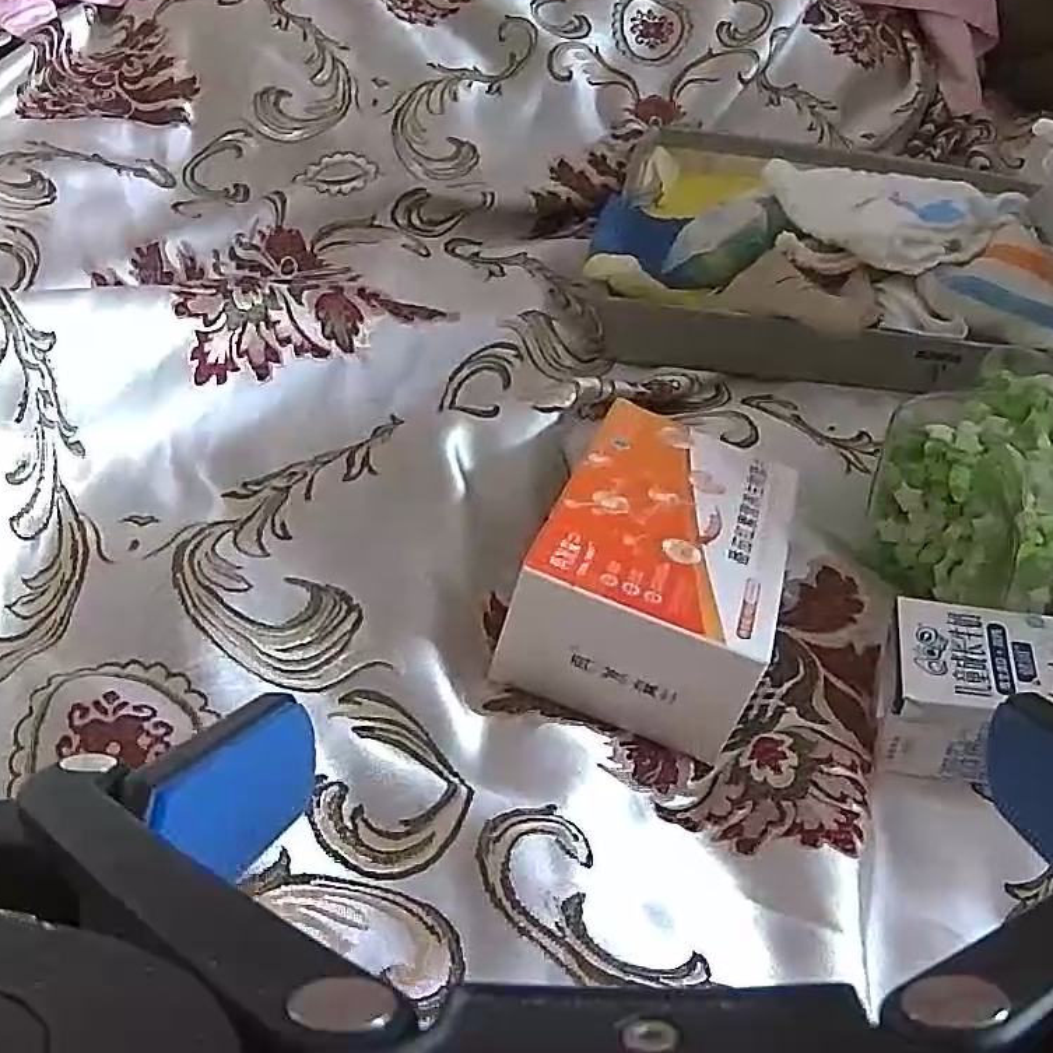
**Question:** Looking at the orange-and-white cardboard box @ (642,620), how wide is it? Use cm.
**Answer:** approximately 7.5 centimeters

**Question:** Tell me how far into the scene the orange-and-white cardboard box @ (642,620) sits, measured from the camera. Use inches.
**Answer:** approximately 11.5 inches

